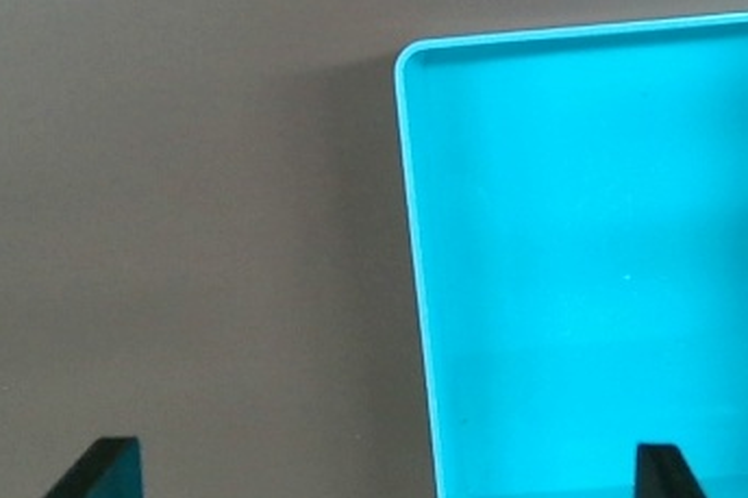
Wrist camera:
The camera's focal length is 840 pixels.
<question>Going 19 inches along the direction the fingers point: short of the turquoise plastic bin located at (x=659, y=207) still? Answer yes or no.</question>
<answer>no</answer>
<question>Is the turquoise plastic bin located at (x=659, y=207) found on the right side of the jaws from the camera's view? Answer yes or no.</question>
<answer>yes</answer>
